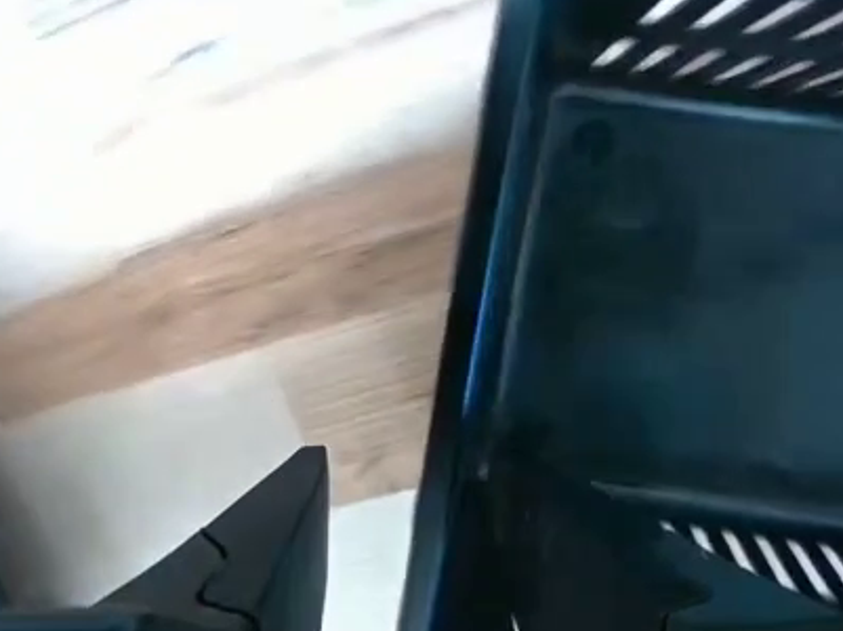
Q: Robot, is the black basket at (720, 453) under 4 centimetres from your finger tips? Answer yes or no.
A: No
